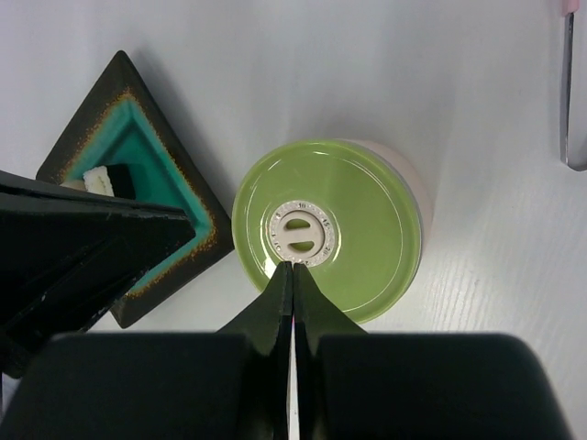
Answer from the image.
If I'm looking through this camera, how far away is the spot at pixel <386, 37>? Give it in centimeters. 23.9 centimeters.
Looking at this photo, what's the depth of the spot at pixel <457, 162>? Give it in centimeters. 23.7 centimeters.
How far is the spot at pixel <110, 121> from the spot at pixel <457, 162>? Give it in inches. 12.5 inches.
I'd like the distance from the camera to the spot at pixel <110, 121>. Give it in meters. 0.350 meters.
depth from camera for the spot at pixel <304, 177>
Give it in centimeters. 21.0 centimeters.
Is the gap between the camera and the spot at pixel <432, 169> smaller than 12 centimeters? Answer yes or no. No.
